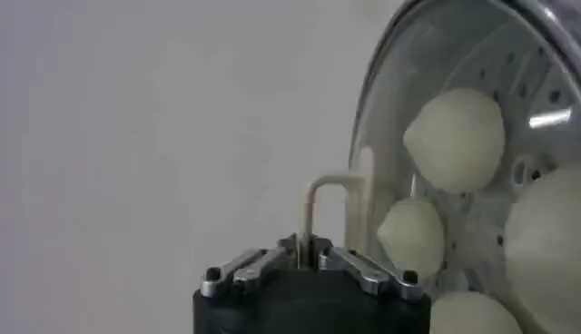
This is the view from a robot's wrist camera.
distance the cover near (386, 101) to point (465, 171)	9.7 centimetres
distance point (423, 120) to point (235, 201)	38.4 centimetres
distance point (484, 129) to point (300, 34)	41.7 centimetres
